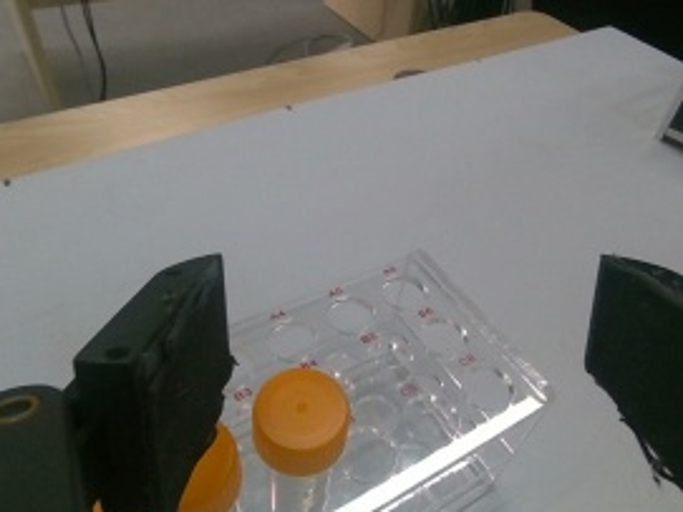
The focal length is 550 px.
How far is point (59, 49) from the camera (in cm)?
161.8
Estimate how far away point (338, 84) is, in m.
0.50
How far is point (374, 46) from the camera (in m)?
0.56
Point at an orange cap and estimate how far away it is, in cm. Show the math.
Position in the image: (303, 402)
Endpoints: (301, 369), (301, 475)
Span in the image = 475 - 369 = 106 px
Actual span ≈ 2.2 cm
Distance from the camera = focal length * actual span / span in the image = 550 * 2.2 / 106 = 11.4 cm
